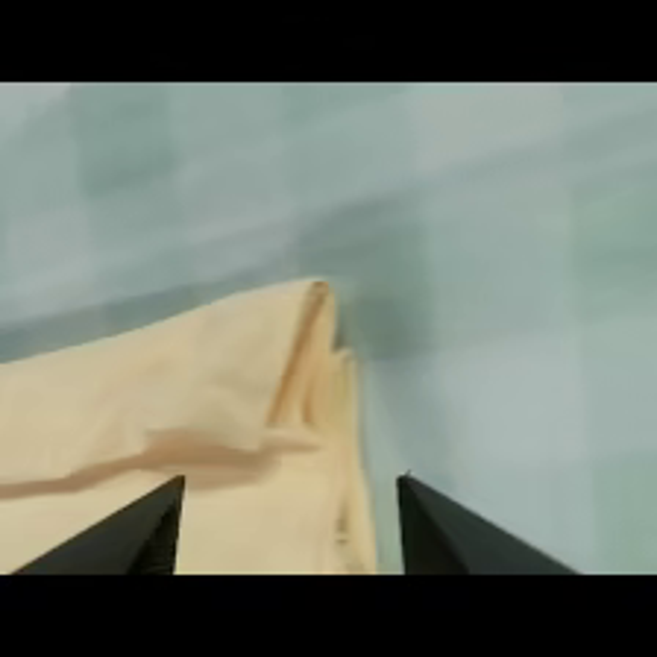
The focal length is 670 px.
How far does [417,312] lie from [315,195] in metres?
0.05

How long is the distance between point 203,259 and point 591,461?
0.455 ft

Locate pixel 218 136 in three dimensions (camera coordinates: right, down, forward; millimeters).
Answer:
(-22, -76, 225)

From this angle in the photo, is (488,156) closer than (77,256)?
Yes

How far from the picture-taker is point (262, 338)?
0.719 ft

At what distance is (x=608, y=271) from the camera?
184 mm

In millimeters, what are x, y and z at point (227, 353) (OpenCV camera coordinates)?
(-19, -4, 224)

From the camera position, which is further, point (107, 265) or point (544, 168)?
point (107, 265)

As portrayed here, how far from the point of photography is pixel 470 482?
207 mm

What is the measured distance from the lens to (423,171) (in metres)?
0.20

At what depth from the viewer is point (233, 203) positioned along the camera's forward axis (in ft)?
0.74

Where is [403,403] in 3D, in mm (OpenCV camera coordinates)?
(37, 12, 211)

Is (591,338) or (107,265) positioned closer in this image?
(591,338)

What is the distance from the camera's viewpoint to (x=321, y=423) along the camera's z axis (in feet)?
0.72

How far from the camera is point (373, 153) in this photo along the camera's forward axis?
205 mm

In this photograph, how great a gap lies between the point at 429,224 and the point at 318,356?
0.05 m

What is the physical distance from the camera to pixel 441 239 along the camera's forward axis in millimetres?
201

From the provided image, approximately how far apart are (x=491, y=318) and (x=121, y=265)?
0.437 ft

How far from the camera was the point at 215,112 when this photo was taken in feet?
0.73

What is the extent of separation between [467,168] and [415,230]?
0.075 ft

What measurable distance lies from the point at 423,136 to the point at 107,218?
0.12m
